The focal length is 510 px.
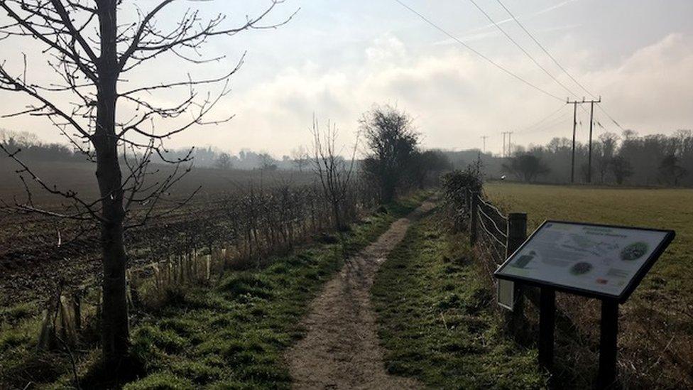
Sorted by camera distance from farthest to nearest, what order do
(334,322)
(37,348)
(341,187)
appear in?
(341,187) → (334,322) → (37,348)

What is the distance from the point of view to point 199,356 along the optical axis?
243 inches

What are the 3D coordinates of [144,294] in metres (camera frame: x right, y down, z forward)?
(-3.26, 1.60, 8.16)

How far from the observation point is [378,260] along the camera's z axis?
1338 cm

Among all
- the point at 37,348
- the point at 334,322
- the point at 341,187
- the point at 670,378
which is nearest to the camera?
the point at 670,378

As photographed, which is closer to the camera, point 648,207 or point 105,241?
point 105,241

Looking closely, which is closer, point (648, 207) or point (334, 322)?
point (334, 322)

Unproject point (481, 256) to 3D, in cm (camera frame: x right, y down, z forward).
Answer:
(256, 116, 964)

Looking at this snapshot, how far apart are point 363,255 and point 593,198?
38.7m

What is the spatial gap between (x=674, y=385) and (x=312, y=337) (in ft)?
14.1

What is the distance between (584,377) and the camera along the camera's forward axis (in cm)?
490

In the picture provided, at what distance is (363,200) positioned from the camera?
27.7 meters

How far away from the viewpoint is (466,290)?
28.0 ft

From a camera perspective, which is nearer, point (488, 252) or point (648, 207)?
point (488, 252)

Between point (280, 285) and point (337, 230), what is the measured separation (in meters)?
8.14

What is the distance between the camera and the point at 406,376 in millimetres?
5680

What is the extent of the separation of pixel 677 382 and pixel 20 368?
21.8ft

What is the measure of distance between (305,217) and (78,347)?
12.2 metres

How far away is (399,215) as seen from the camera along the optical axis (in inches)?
1051

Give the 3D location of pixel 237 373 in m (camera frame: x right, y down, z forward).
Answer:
(-1.22, 1.99, 5.66)

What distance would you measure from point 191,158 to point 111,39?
1.53m

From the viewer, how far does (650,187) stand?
70.6 metres

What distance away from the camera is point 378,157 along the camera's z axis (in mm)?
35812
